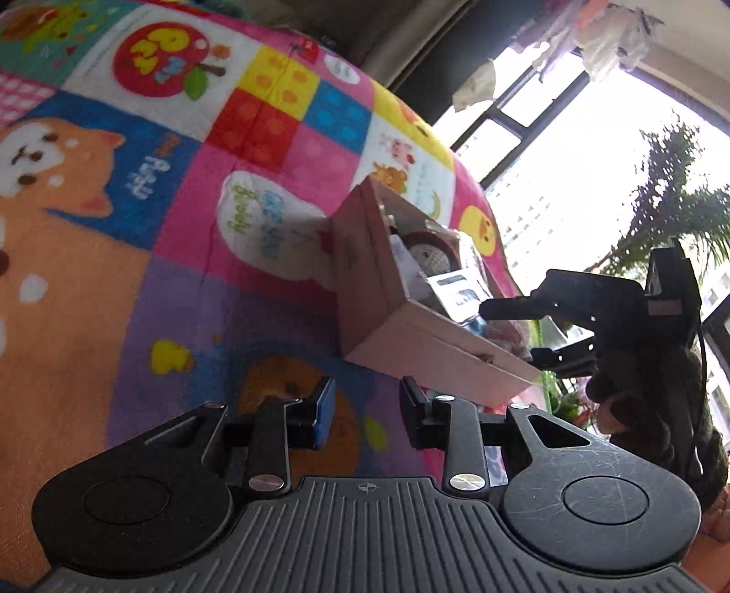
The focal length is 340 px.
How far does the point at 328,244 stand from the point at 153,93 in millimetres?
266

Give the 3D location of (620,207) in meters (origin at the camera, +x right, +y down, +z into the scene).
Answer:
(1.405, -0.534, 1.464)

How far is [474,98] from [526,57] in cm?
150.1

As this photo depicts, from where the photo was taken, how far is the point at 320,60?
0.420 m

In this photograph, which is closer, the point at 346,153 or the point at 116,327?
the point at 116,327

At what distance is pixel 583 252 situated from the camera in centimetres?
202.0

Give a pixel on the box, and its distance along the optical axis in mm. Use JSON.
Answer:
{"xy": [434, 347], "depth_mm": 239}

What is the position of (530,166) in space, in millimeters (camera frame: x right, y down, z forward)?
(1308, -1096, 2368)

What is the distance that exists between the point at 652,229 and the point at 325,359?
1872mm

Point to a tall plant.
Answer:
(671,196)

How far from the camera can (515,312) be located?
0.232 m

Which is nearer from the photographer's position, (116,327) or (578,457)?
(578,457)

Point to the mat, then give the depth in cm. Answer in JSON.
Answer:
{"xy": [137, 228], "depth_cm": 18.4}

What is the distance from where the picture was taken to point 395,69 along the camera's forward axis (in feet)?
2.391

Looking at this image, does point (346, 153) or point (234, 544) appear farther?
point (346, 153)

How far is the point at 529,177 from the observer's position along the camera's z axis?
2.372 m

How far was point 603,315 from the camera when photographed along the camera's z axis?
201mm

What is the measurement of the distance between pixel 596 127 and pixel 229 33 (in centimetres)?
268.4

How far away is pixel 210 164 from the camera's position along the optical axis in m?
0.287

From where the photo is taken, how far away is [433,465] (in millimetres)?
225
